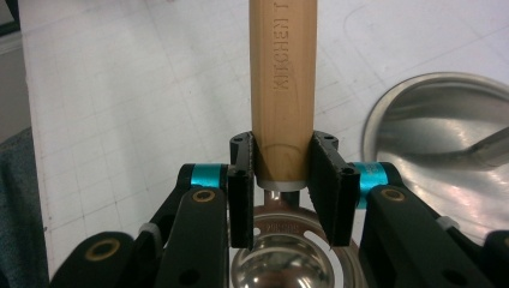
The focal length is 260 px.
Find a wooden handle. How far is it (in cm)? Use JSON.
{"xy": [281, 18], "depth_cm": 8.6}
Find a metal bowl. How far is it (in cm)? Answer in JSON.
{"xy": [437, 129], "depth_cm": 18.4}
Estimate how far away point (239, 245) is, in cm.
7.3
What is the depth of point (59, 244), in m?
0.174
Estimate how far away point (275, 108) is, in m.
0.091
